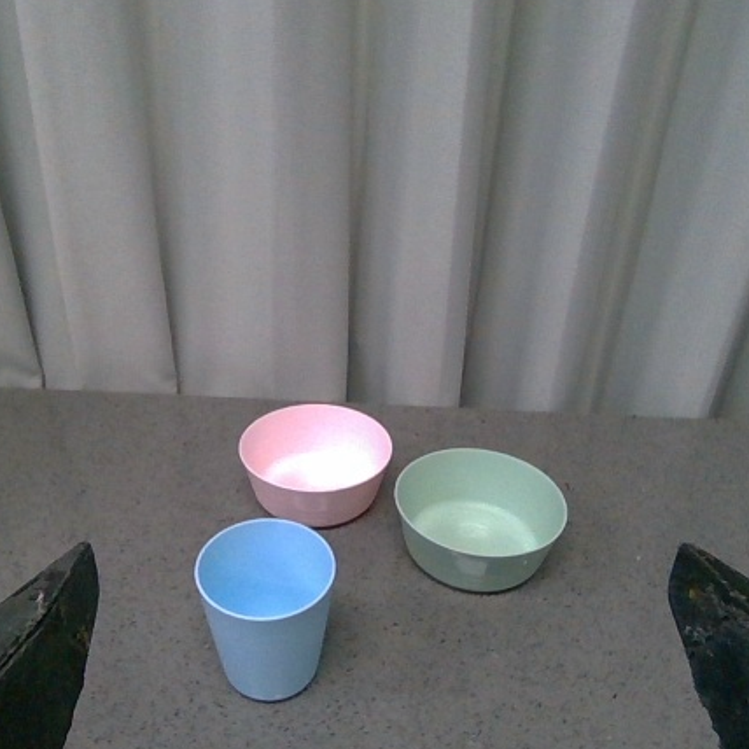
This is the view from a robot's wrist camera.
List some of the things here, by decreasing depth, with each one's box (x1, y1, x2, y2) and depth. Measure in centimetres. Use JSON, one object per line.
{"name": "pink bowl", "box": [238, 404, 392, 527], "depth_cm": 59.7}
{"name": "green bowl", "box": [394, 448, 567, 592], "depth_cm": 53.4}
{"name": "blue cup", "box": [194, 518, 336, 702], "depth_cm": 42.6}

